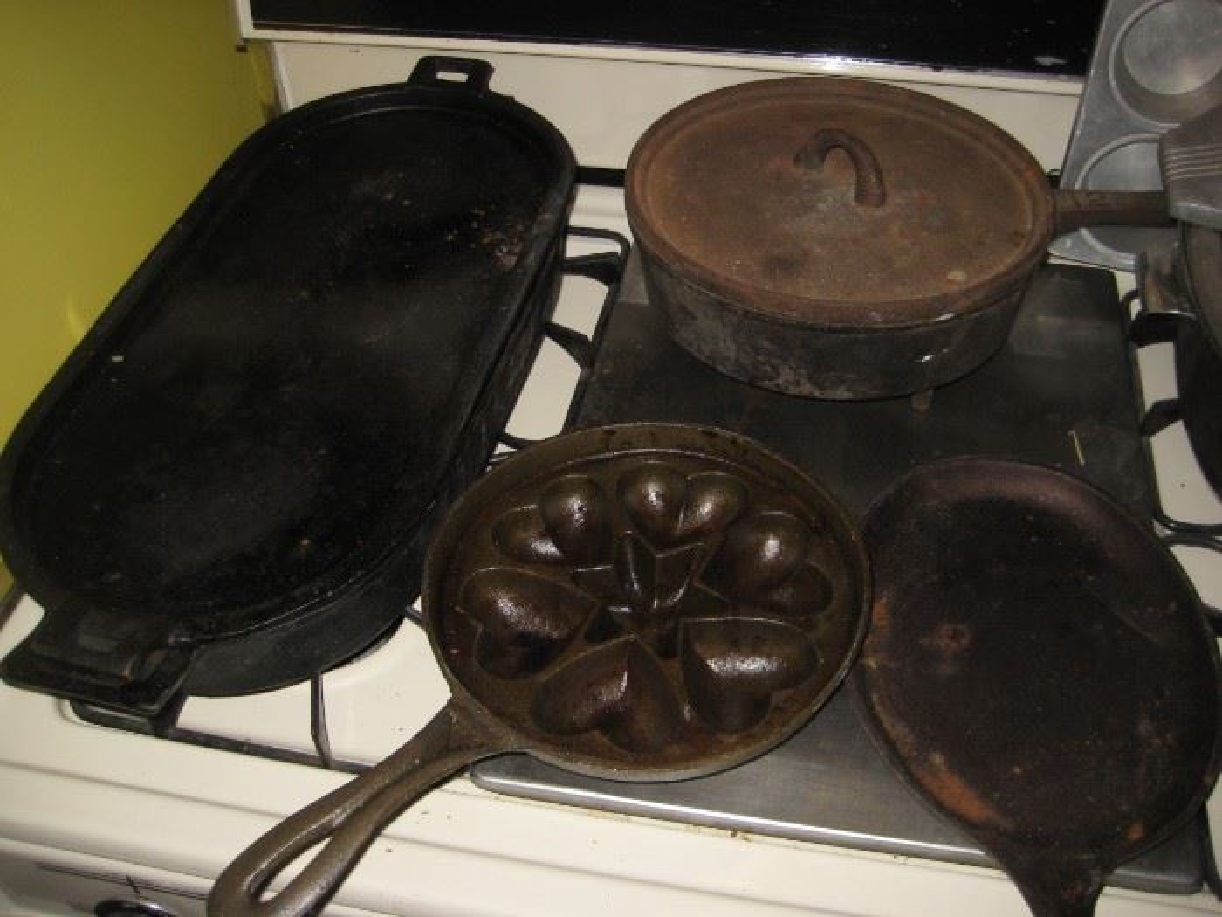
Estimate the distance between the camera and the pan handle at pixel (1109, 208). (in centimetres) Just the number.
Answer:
88.5
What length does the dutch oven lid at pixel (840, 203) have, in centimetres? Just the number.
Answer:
24.8
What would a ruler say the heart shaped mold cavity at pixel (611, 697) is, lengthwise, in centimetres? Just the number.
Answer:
7.3
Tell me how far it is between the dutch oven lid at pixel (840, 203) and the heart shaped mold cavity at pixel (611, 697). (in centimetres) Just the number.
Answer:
32.2
